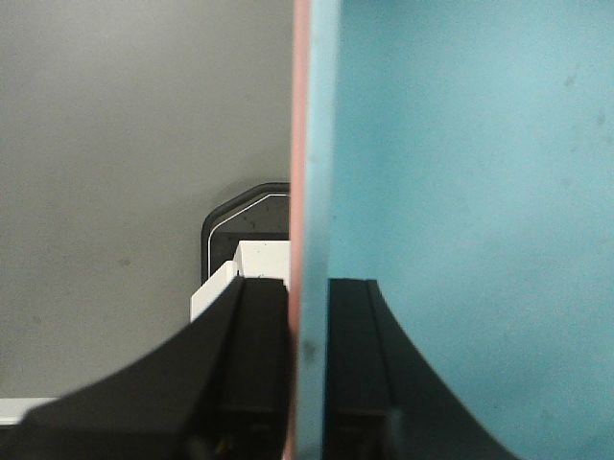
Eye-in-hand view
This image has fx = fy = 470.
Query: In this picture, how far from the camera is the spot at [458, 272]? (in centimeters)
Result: 17.8 cm.
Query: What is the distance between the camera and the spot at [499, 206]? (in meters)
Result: 0.175 m.
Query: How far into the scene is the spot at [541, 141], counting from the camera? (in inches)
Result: 6.8 in.
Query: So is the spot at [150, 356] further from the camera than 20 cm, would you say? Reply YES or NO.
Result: NO.
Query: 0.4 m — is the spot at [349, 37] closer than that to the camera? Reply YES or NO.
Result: YES.
